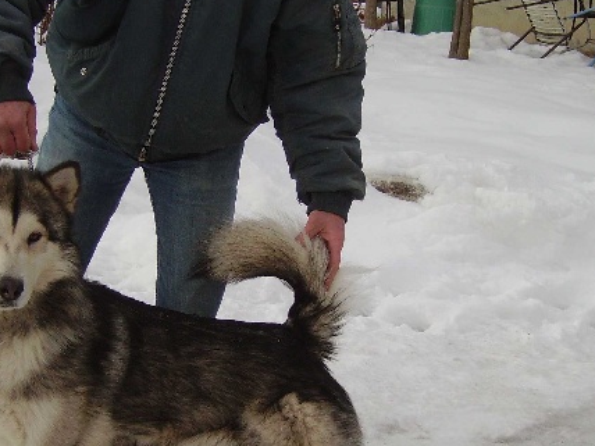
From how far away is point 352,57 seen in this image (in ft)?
10.6

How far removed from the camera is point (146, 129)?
3050mm

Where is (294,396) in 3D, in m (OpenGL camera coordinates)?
(-0.01, -0.47, -2.81)

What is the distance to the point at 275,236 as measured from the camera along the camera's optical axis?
2836mm

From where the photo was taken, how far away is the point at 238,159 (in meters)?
3.30

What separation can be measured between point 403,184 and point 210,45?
3625 millimetres

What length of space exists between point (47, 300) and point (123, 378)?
31cm

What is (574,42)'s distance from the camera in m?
12.9

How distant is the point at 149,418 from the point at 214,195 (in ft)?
2.45

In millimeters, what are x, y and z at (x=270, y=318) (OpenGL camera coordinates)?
(-128, -450, -4836)

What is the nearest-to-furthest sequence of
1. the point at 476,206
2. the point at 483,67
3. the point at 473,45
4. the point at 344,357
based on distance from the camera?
the point at 344,357 < the point at 476,206 < the point at 483,67 < the point at 473,45

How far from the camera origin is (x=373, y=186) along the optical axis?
21.1ft

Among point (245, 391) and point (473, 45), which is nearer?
point (245, 391)

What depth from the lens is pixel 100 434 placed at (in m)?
2.79

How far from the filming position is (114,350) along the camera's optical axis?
112 inches

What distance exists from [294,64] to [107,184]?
69 cm

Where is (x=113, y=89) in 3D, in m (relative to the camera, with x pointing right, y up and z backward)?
(-0.53, 0.38, -2.97)

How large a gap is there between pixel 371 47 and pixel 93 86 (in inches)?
325

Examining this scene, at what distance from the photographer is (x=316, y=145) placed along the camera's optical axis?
3.17 meters

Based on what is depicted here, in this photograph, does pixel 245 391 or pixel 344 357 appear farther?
pixel 344 357

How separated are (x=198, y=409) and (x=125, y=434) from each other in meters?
0.21

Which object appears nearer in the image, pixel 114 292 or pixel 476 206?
pixel 114 292

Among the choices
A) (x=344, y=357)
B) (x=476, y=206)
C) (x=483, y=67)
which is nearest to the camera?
(x=344, y=357)
